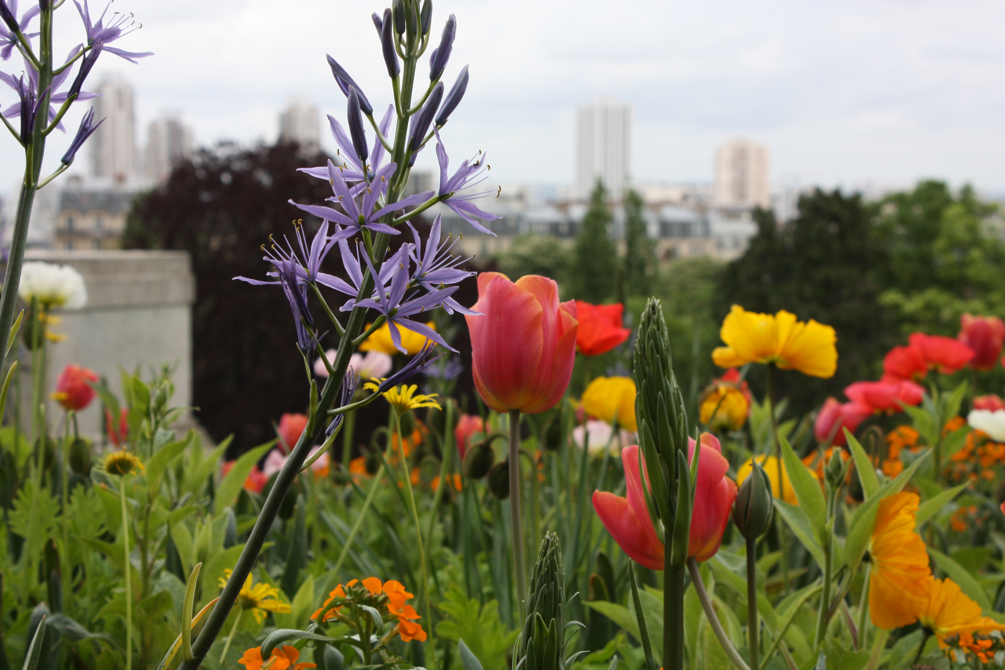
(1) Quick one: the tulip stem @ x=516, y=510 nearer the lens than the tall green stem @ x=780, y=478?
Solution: yes
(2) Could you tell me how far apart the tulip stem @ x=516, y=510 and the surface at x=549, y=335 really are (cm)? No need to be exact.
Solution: 10 cm
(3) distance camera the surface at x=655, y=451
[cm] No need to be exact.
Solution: 55 cm
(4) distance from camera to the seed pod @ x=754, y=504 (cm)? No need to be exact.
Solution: 58 cm
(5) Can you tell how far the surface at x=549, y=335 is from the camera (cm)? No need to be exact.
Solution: 60 cm
